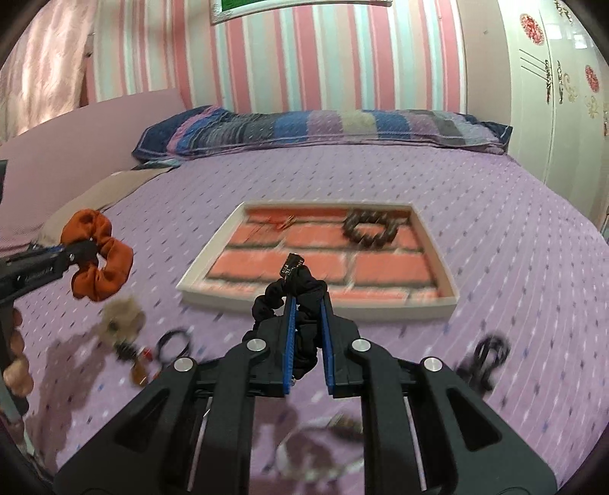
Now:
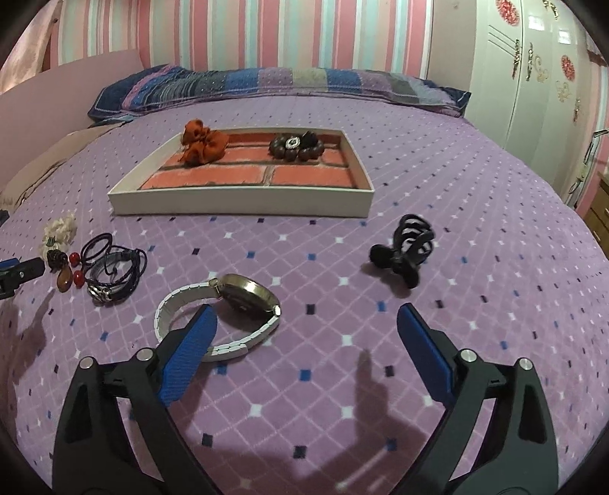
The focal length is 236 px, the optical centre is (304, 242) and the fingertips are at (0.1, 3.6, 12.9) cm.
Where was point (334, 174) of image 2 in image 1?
[412, 263]
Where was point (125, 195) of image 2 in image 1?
[201, 292]
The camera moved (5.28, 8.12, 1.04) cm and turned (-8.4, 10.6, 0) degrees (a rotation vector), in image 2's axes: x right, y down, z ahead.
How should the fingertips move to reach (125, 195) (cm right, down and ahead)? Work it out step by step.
In image 1: (201, 292)
Lens distortion: too large to triangulate
Estimated depth ≈ 22.6 cm
Right of the camera ≈ -22.2 cm
Down from the camera ≈ -5.8 cm
From the fingertips = (right, down, depth) - fingertips = (-22.2, -5.8, 22.6) - (0.1, 3.6, 12.9) = (-22.3, -9.4, 9.7) cm
If I closed now, would that point be between the fingertips? no
